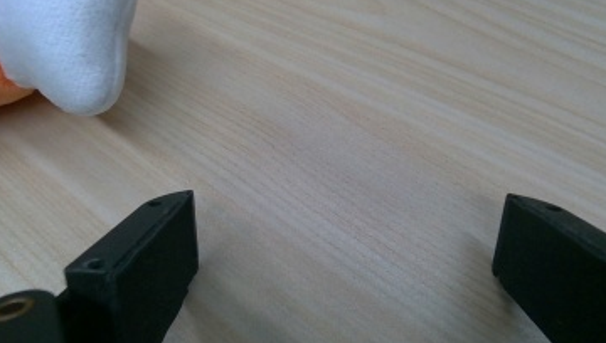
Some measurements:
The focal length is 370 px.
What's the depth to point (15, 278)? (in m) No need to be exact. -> Approx. 0.10 m
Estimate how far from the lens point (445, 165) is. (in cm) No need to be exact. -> Approx. 12 cm
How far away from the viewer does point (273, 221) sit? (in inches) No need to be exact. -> Approx. 4 in
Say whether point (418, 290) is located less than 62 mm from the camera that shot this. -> Nope
